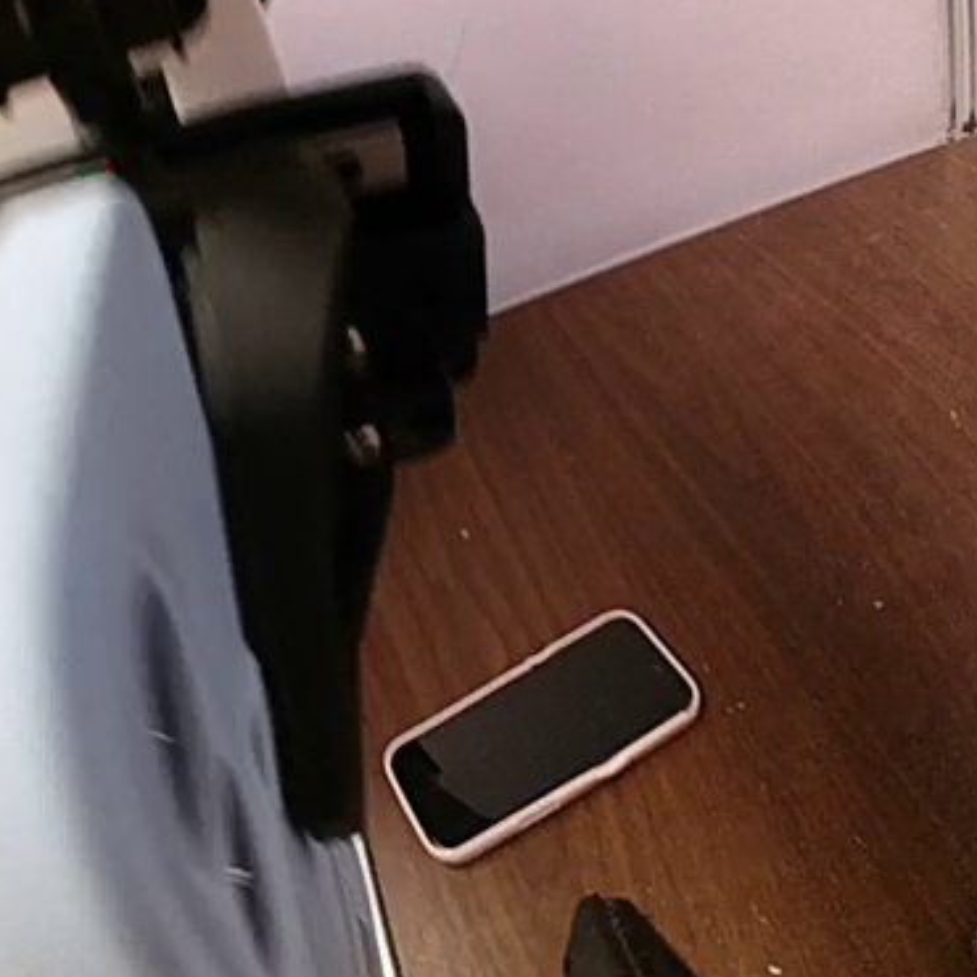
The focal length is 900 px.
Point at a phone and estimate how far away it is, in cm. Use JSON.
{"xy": [550, 730], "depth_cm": 42.1}
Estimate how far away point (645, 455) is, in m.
0.538
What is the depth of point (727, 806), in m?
0.370
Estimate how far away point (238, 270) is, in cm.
10.6
